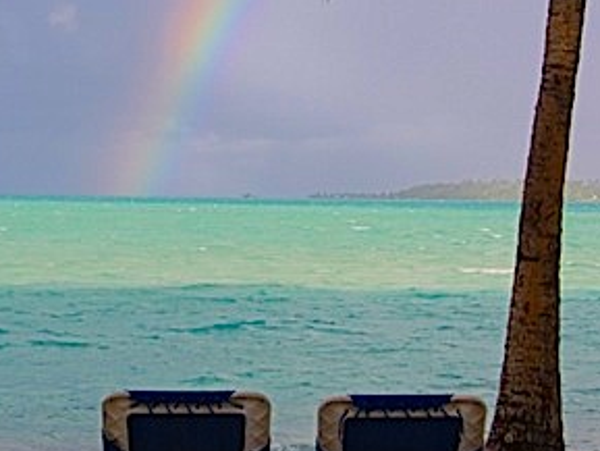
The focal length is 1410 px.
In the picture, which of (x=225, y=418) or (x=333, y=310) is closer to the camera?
(x=225, y=418)

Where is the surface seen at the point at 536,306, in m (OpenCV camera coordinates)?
(1.59, 0.54, 9.58)

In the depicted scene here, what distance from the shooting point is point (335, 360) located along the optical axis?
2387 centimetres

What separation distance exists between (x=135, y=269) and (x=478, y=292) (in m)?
12.0

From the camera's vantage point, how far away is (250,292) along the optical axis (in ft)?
123

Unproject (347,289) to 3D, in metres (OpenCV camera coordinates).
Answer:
(1.30, 1.75, 38.51)

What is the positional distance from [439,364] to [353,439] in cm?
1792

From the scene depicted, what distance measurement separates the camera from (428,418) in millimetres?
6067

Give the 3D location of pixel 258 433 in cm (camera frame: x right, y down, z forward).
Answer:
(-18, 90, 614)

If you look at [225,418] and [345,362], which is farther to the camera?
[345,362]

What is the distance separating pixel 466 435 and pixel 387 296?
101 feet

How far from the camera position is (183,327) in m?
29.5

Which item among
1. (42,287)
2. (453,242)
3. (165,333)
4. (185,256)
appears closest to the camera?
(165,333)

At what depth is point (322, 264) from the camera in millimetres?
49460

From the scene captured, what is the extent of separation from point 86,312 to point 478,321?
28.8 ft

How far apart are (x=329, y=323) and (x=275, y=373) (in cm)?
781

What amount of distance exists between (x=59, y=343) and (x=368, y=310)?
30.4 feet

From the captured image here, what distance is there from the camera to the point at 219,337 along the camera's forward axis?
27.6m

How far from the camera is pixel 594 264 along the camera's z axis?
5193 cm

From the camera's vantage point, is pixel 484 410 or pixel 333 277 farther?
pixel 333 277

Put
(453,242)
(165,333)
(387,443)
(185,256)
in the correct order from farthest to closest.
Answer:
1. (453,242)
2. (185,256)
3. (165,333)
4. (387,443)

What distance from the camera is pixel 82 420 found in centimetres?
1708

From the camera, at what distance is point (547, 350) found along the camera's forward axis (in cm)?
962
